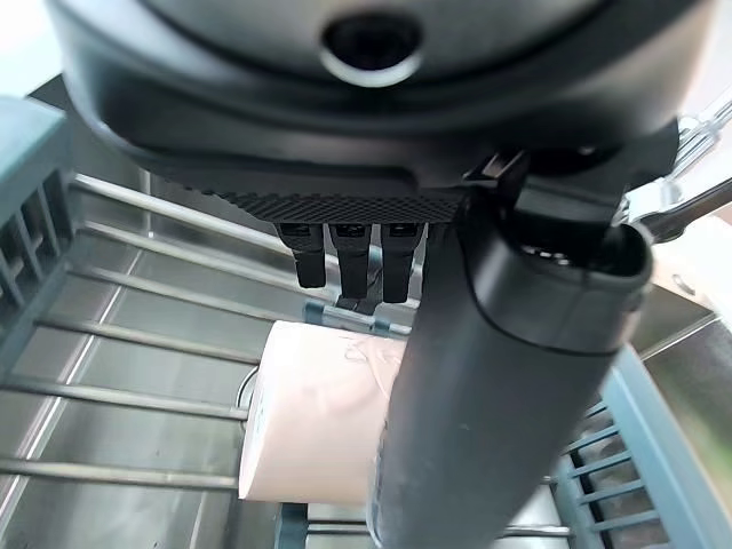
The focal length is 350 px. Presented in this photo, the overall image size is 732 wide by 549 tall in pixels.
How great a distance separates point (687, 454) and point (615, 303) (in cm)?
24.4

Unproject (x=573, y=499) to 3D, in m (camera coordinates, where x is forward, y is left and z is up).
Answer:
(0.244, -0.135, -0.150)

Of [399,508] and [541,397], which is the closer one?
[541,397]

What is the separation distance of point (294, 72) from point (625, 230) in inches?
2.33

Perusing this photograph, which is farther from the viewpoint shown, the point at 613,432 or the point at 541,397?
the point at 613,432

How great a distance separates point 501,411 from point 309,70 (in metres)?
0.063

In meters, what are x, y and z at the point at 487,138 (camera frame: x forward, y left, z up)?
(0.050, -0.015, 0.021)

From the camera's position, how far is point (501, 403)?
0.207 feet

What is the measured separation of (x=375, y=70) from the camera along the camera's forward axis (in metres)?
0.045

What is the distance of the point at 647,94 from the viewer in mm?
43

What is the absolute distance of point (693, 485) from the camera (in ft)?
0.666

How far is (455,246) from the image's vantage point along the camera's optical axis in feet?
0.208

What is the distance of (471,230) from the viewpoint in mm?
61

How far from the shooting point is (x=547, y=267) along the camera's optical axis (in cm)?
5.4

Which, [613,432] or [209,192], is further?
[613,432]

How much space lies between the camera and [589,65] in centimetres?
4.2

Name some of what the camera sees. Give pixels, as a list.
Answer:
- cup (325,416)
